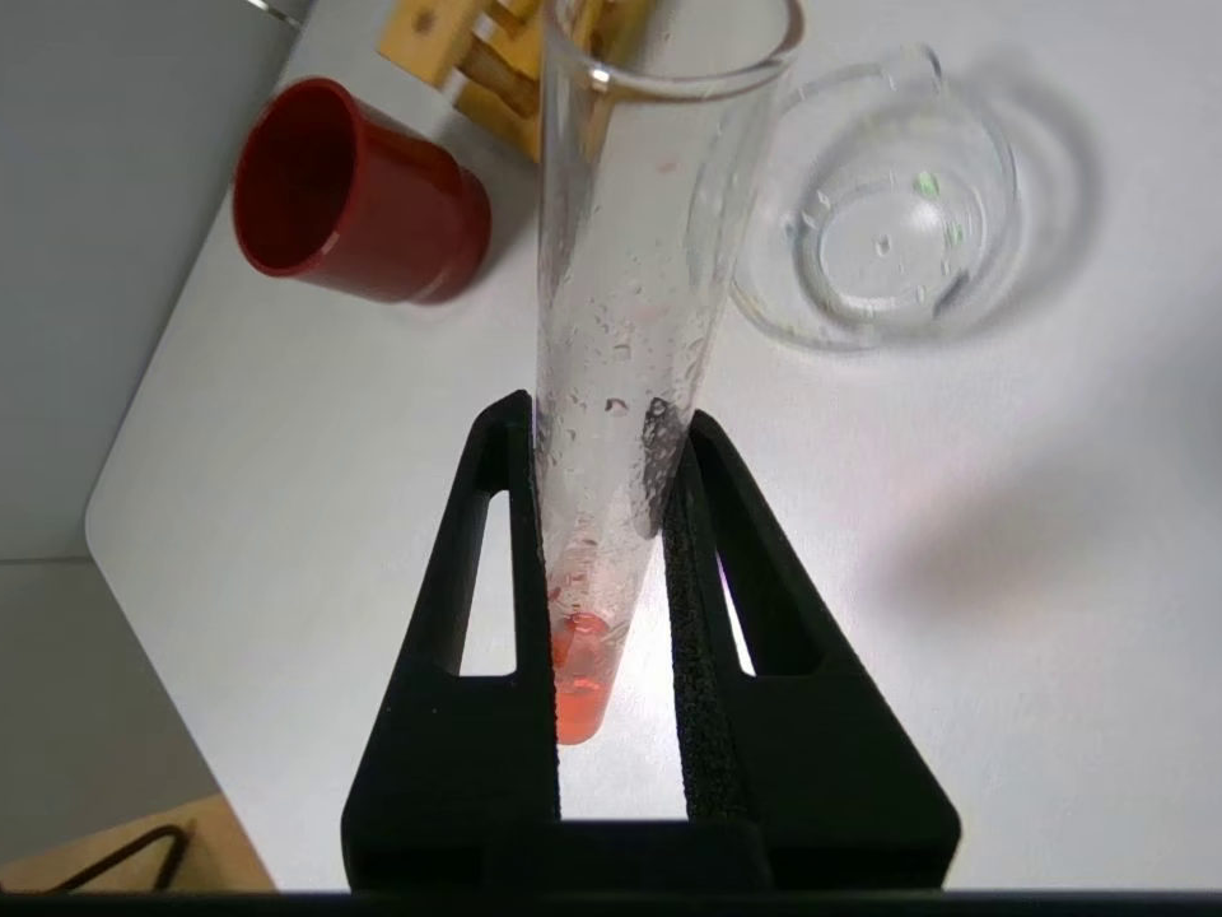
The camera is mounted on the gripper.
For my lab report, what is the width of the dark red cup? In mm, please. Number only. 74
Give the true size of the dark red cup along its longest axis. In mm, please. Number only. 112
Depth of the dark red cup from the viewer? In mm, please. Number only. 316
